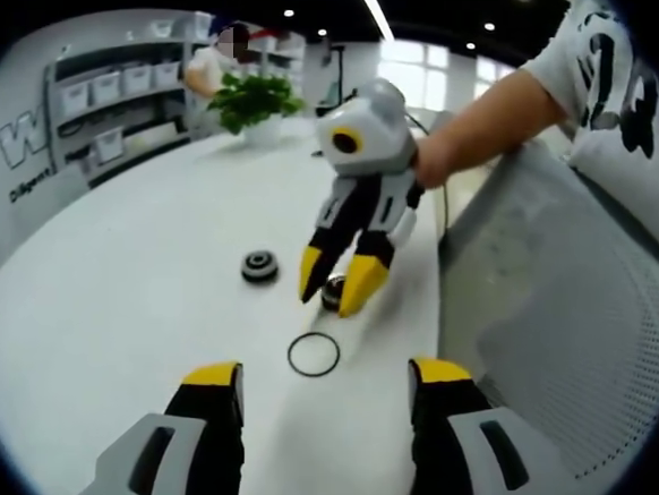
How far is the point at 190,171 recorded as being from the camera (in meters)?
0.620

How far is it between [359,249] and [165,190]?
564 millimetres

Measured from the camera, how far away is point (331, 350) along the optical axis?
0.640 ft

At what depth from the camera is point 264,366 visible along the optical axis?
178 mm

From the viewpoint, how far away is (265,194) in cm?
45.7

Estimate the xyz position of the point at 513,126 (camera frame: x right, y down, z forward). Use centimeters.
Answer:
(21.6, -14.3, 19.4)

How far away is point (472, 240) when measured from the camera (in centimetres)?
29.2

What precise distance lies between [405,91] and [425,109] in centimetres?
51.2

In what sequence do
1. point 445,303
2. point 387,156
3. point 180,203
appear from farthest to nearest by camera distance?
1. point 180,203
2. point 445,303
3. point 387,156

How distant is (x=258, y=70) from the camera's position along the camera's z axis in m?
2.739

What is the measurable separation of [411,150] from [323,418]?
0.232 m

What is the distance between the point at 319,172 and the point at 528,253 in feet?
1.585

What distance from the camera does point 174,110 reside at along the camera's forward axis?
204.4 centimetres

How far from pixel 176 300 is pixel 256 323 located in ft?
0.342

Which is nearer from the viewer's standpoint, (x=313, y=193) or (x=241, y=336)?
(x=241, y=336)

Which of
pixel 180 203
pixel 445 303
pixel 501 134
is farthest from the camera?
pixel 180 203

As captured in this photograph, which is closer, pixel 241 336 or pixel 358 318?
pixel 241 336

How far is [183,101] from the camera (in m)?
2.020

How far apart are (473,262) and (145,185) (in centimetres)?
82.8

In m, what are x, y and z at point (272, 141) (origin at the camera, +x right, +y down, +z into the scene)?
(-0.213, -0.403, 0.831)

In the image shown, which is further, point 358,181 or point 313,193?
point 313,193

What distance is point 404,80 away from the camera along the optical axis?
3.703 metres

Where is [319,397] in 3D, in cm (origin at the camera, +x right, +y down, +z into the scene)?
(-0.7, 11.4, 15.9)
